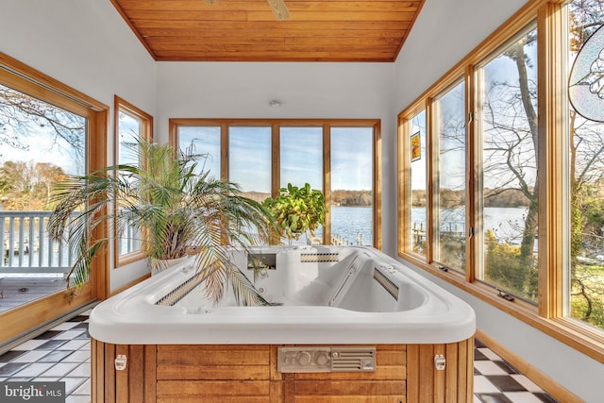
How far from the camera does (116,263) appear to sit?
118 inches

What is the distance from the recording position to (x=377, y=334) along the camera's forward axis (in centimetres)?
95

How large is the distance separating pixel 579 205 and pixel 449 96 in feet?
5.04

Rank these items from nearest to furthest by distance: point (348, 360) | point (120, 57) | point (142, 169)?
point (348, 360) < point (142, 169) < point (120, 57)

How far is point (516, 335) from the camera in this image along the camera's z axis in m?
1.76

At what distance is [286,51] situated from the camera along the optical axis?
12.4ft

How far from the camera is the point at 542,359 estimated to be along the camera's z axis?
5.16 ft

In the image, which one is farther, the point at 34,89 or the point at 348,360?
the point at 34,89

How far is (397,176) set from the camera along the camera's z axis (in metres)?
3.84

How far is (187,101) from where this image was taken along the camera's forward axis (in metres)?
3.93

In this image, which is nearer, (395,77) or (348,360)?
(348,360)

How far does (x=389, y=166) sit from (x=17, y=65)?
3657 millimetres

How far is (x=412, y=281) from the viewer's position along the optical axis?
147 cm

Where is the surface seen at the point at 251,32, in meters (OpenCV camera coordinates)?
(-0.58, -1.95, 3.50)

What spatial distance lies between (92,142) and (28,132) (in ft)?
2.21

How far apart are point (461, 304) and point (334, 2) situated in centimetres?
321

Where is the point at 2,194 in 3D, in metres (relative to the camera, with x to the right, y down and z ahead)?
(-1.98, -0.04, 2.00)

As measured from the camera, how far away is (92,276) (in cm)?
280

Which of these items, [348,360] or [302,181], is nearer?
[348,360]

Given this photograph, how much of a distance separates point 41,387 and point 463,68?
332cm

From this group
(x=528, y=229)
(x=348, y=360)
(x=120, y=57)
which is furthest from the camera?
(x=120, y=57)

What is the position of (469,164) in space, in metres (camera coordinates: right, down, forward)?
(1.26, -0.28, 2.28)

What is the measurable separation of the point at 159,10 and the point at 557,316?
415 cm
